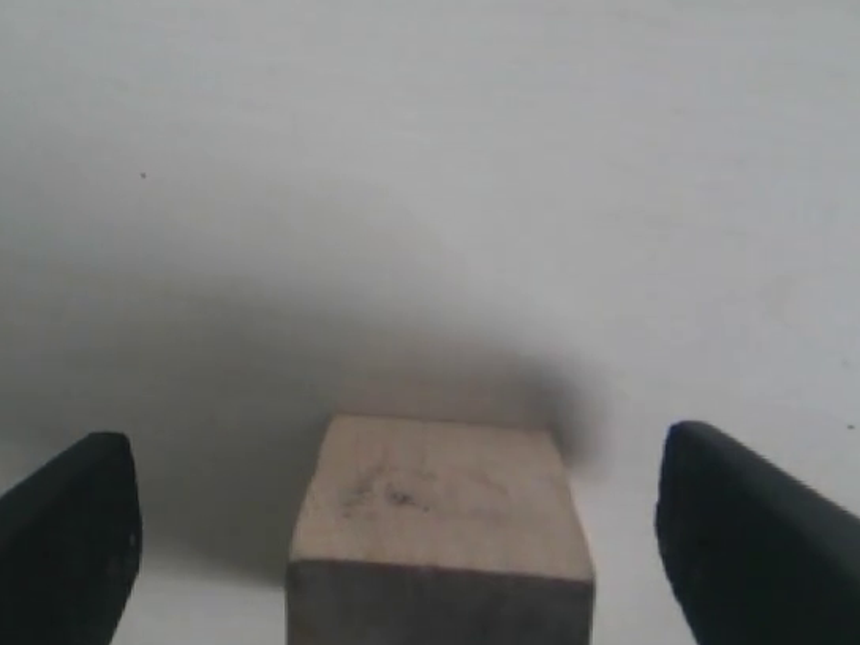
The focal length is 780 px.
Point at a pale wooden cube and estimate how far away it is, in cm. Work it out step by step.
Pixel: (443, 566)
Edge pixels: (293, 546), (585, 546)
Apparent span = 585 - 293 = 292 px
Actual span ≈ 3.9 cm
Depth = focal length × actual span / apparent span = 780 × 3.9 / 292 = 10.4 cm
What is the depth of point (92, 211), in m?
0.14
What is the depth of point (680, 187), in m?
0.13
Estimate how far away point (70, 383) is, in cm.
14.4
